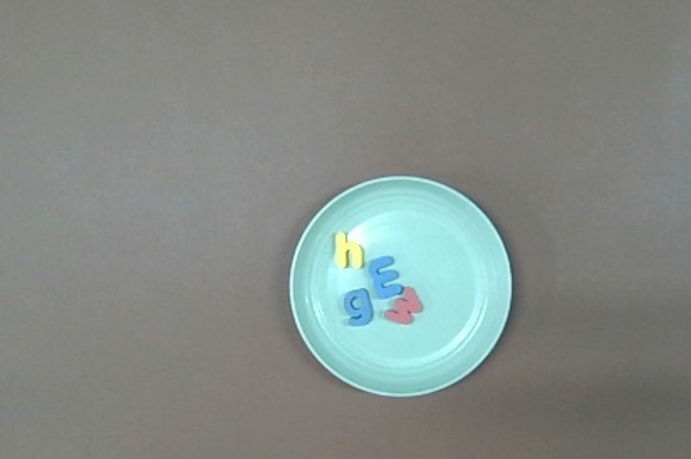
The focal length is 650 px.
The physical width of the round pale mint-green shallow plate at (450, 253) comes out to 19.9 cm.
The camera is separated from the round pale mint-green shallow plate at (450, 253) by 59.9 cm.
